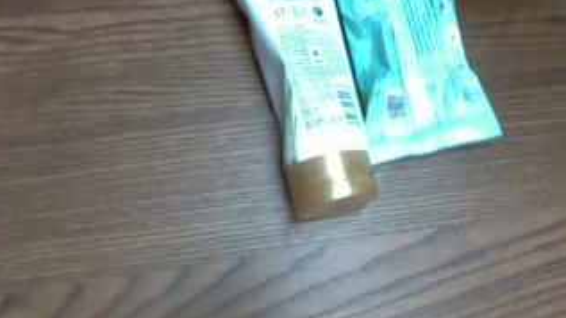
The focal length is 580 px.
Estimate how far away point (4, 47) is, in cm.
33.9
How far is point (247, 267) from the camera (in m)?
0.343
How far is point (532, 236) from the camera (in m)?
0.363
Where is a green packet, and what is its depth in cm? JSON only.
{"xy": [427, 109], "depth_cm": 34.4}
